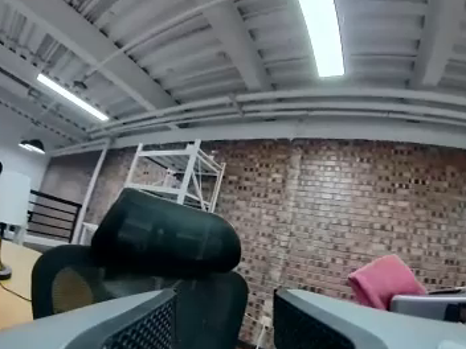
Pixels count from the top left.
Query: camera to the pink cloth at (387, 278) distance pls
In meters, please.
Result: 0.19 m, roughly.
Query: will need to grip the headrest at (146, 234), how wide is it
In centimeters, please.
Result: Probably around 17 cm.
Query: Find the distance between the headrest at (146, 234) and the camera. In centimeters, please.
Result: The headrest at (146, 234) sits about 38 cm away.
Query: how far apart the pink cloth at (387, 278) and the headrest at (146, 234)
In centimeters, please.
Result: Looks like 40 cm.
